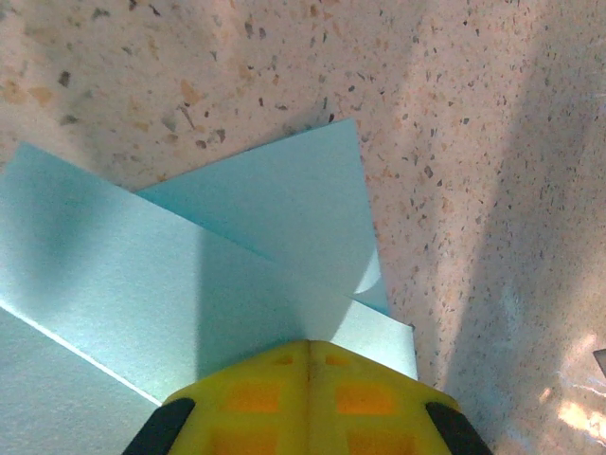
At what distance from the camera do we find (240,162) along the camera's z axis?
7.8cm

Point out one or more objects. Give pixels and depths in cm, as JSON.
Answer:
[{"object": "paper", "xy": [190, 285], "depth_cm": 7.3}]

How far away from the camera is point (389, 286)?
11.4 cm

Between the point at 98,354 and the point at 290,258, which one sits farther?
the point at 290,258

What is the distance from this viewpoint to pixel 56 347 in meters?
0.060

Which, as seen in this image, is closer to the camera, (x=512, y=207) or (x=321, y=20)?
(x=321, y=20)

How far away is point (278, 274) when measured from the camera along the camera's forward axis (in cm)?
8.6

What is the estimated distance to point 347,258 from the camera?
100 mm

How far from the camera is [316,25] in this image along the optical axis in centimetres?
8.6

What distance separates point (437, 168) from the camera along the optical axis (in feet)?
0.404

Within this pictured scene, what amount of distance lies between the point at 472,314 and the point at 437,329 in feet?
0.085

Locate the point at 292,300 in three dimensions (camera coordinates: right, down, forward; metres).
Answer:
(-0.003, 0.018, 0.089)

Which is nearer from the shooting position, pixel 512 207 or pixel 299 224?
pixel 299 224

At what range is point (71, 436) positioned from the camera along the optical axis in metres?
0.063

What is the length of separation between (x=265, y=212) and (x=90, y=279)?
0.119ft

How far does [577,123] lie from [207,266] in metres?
0.222

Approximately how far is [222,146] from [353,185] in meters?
0.039

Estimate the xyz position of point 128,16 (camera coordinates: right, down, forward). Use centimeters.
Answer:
(-3.0, -3.6, 6.2)
